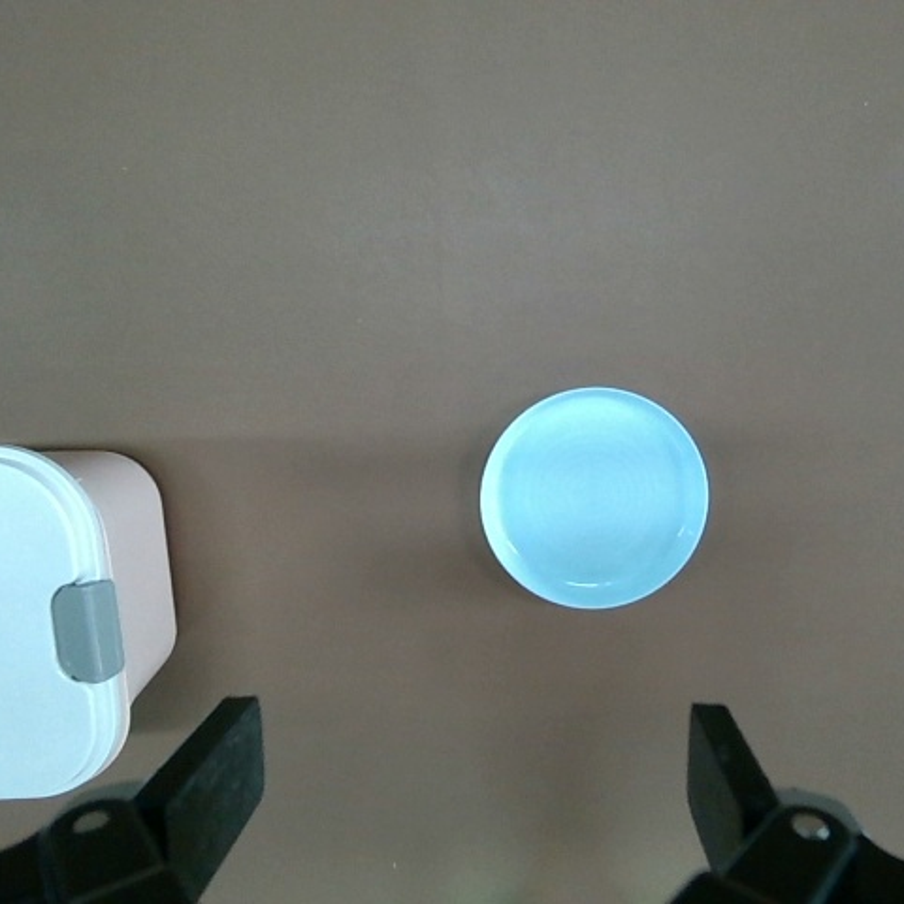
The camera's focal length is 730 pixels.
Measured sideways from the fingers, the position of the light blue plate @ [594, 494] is 6.8 centimetres to the right.
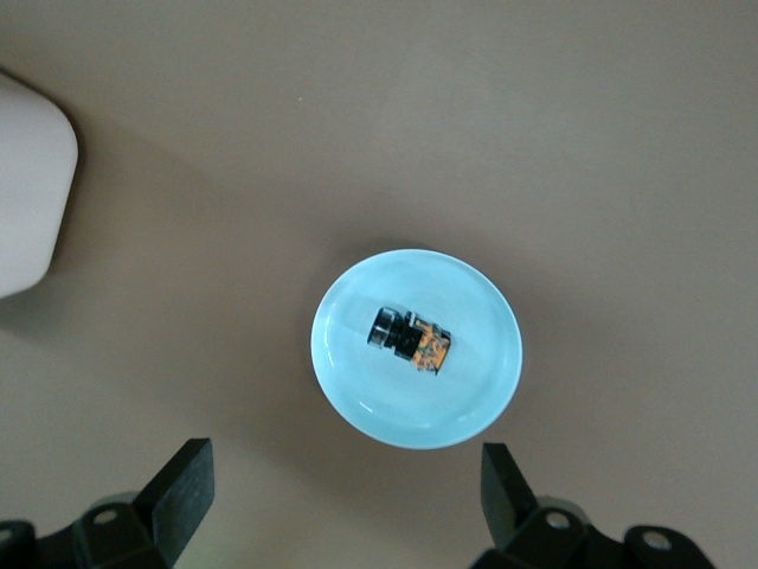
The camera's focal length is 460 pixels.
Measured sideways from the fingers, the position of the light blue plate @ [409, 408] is 3.9 centimetres to the right.
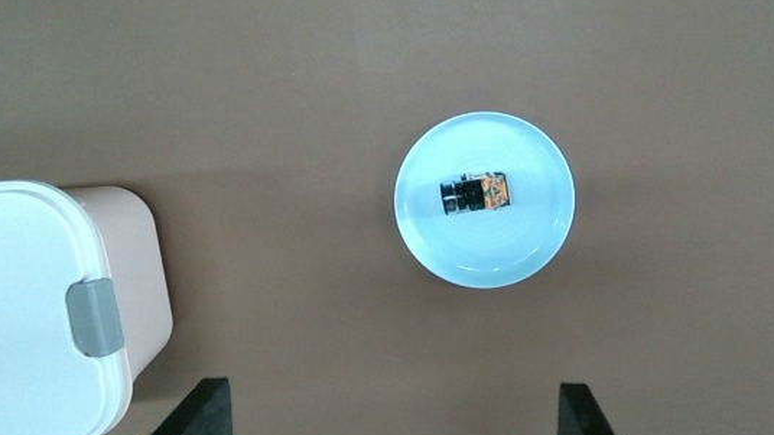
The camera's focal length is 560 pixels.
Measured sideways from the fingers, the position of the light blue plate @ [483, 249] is 6.4 centimetres to the right.
